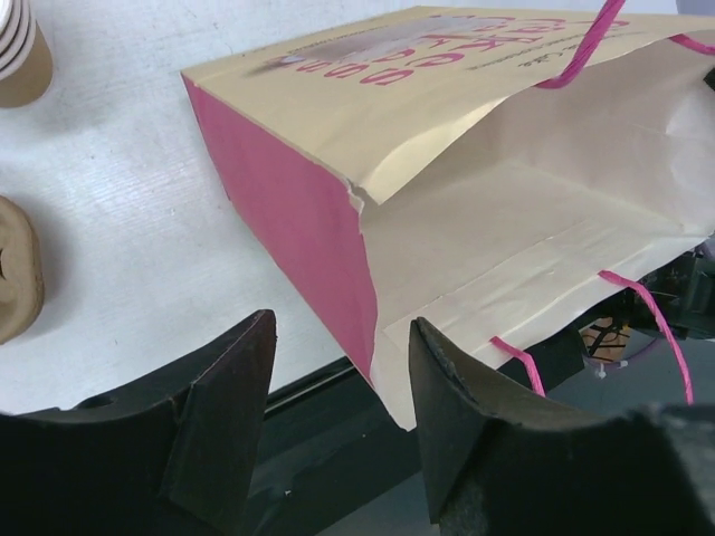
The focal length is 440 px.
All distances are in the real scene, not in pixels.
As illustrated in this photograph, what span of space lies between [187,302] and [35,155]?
0.158 metres

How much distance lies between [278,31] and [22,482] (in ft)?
1.364

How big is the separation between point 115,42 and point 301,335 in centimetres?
28.6

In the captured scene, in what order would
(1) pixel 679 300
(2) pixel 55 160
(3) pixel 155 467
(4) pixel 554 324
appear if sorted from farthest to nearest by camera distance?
(1) pixel 679 300, (2) pixel 55 160, (4) pixel 554 324, (3) pixel 155 467

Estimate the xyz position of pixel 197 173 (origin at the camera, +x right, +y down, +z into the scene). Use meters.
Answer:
(-0.134, -0.084, 0.371)

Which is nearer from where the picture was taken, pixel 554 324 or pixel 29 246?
pixel 554 324

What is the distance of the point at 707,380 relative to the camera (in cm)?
62.1

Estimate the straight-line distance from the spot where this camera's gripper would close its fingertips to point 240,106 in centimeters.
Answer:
12.3

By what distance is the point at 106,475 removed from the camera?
0.179 feet

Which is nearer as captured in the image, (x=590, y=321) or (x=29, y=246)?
(x=29, y=246)

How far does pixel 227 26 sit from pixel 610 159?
0.318 metres

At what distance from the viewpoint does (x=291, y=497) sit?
41.9 centimetres

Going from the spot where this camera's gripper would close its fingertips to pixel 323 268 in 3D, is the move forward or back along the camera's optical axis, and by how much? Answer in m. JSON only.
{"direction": "forward", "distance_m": 0.031}

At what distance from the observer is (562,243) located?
0.260 m

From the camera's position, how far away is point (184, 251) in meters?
0.372

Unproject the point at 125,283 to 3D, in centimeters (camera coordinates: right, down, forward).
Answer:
(-18.8, 0.8, 35.8)

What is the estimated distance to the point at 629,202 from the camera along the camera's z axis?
27.7 cm

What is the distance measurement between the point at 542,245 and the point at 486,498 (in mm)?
227

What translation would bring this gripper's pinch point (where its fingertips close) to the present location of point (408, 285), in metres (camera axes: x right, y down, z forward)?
(0.036, -0.010, 0.110)

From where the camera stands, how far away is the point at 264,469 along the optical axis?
1.339ft

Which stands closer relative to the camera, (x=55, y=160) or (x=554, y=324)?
(x=554, y=324)

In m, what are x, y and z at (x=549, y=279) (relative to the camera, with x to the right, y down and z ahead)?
(0.105, 0.004, 0.237)

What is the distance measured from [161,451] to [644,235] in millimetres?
277

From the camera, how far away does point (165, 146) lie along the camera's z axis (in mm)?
361

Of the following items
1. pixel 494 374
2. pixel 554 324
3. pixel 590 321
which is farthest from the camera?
pixel 590 321

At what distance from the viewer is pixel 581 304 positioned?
8.95 inches

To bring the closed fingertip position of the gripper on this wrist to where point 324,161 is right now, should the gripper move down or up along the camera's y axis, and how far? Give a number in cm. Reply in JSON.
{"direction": "up", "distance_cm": 5.1}
